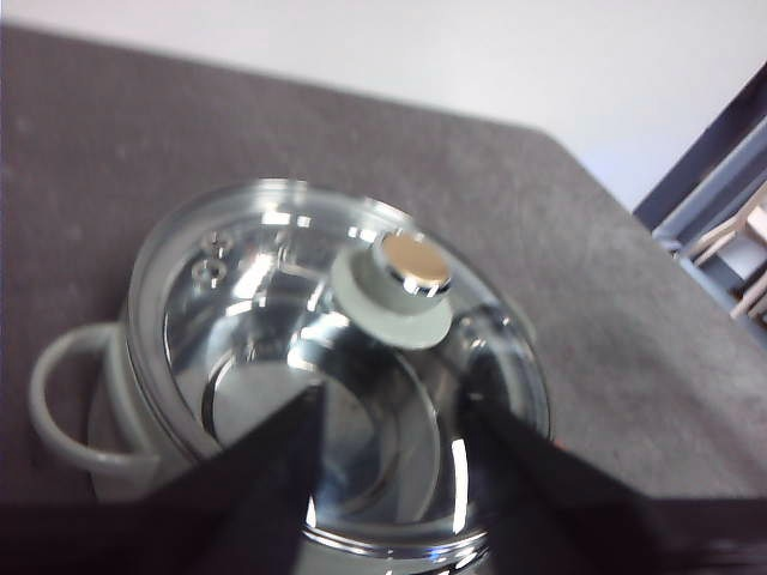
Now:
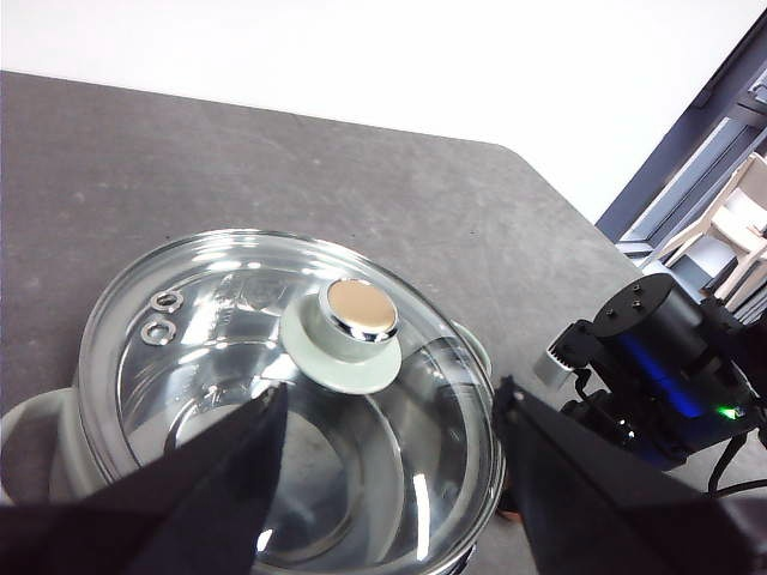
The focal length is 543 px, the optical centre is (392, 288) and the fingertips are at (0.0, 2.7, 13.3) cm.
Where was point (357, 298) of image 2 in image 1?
[411, 251]
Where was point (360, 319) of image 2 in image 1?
[415, 271]
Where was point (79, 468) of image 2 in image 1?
[125, 402]
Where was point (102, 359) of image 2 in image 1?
[151, 297]
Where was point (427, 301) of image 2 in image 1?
[472, 266]
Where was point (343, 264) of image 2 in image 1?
[390, 225]
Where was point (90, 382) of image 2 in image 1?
[139, 318]
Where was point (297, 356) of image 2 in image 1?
[348, 307]
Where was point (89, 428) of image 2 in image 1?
[138, 362]
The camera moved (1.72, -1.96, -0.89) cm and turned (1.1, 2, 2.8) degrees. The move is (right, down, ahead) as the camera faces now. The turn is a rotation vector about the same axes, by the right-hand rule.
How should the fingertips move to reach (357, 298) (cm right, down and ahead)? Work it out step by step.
Match in image 1: (411, 251)
Lens distortion: small
Corrected for the turn = (411, 251) rotated by (-1.1, -2, -2.8) degrees = (390, 261)
Shift in y = 261 − 298 = -37 px
Pixels from centre = 261 − 288 = -27 px
Depth = (focal length × move down − pixels from centre × move ahead) ÷ shift = (543 × (-1.96) − (-27) × (-0.89)) ÷ (-37) = (-1064.28 − 24.03) ÷ (-37) = -1088.31 ÷ (-37) = 29.4 cm
Right of the camera = (x − centre x) × depth ÷ focal length = (357 − 392) × 29.4 ÷ 543 = -1.9 cm
Down from the camera = (y − centre y) × depth ÷ focal length = (298 − 288) × 29.4 ÷ 543 = 0.5 cm
From the fingertips = (right, down, depth) − fingertips = (-1.9, 0.5, 29.4) − (0.0, 2.7, 13.3) = (-1.9, -2.2, 16.1) cm
Between the fingers? no
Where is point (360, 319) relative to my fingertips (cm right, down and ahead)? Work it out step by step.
Match in image 1: (415, 271)
Lens distortion: small
Corrected for the turn = (415, 271) rotated by (-1.1, -2, -2.8) degrees = (395, 281)
Shift in y = 281 − 319 = -38 px
Pixels from centre = 281 − 288 = -7 px
Depth = (focal length × move down − pixels from centre × move ahead) ÷ shift = (543 × (-1.96) − (-7) × (-0.89)) ÷ (-38) = (-1064.28 − 6.23) ÷ (-38) = -1070.51 ÷ (-38) = 28.2 cm
Right of the camera = (x − centre x) × depth ÷ focal length = (360 − 392) × 28.2 ÷ 543 = -1.7 cm
Down from the camera = (y − centre y) × depth ÷ focal length = (319 − 288) × 28.2 ÷ 543 = 1.6 cm
From the fingertips = (right, down, depth) − fingertips = (-1.7, 1.6, 28.2) − (0.0, 2.7, 13.3) = (-1.7, -1.1, 14.9) cm
Between the fingers? no
